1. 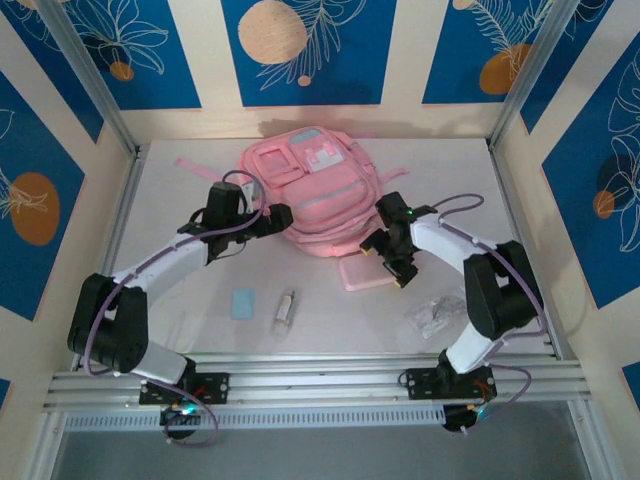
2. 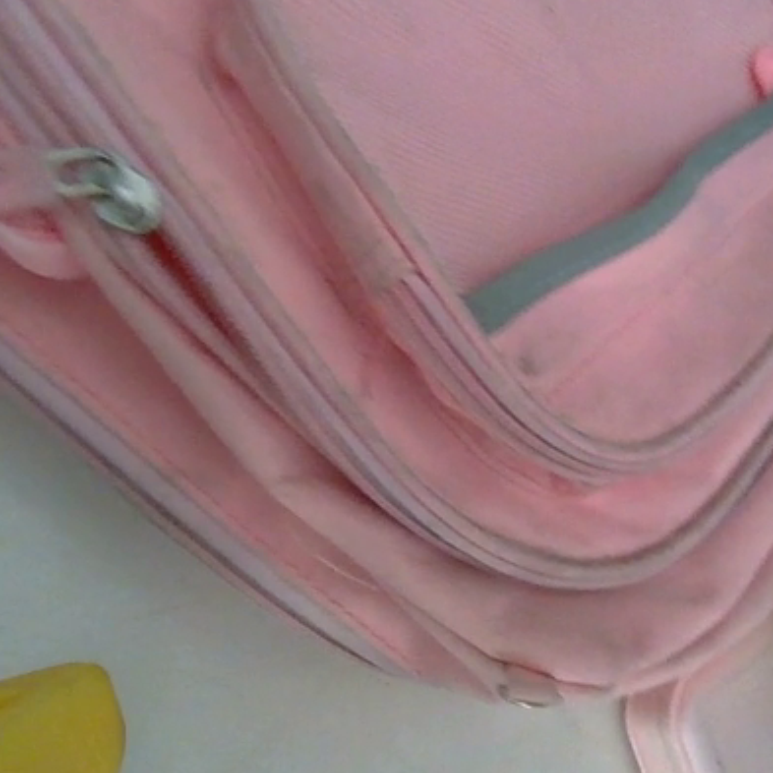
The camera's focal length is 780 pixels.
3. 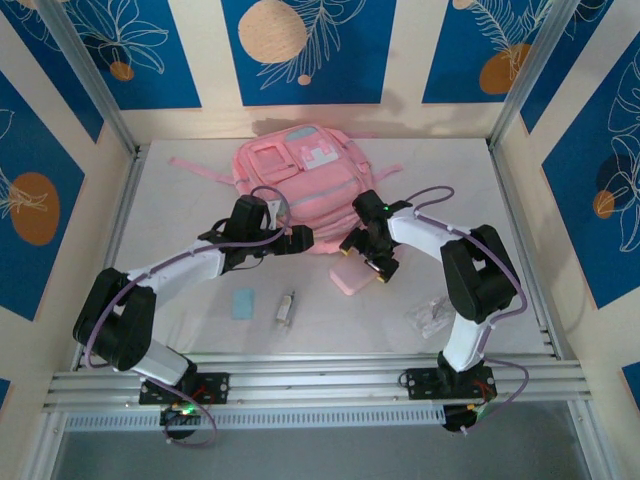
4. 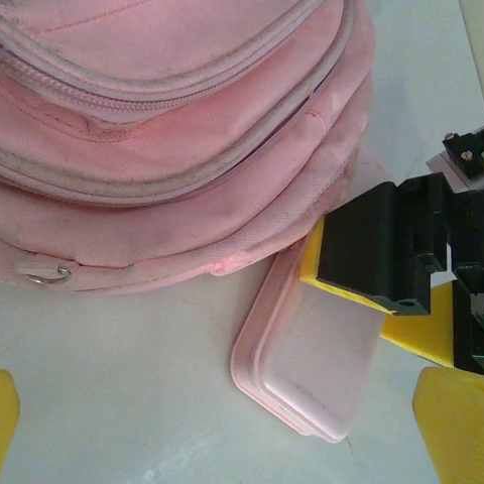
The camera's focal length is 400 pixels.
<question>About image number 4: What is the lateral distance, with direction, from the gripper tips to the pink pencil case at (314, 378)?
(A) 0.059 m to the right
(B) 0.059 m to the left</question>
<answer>(A)</answer>
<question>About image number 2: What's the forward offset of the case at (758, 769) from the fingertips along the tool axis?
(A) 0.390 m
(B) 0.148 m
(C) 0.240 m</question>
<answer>(B)</answer>
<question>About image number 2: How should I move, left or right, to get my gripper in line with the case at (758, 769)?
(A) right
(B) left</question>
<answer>(A)</answer>
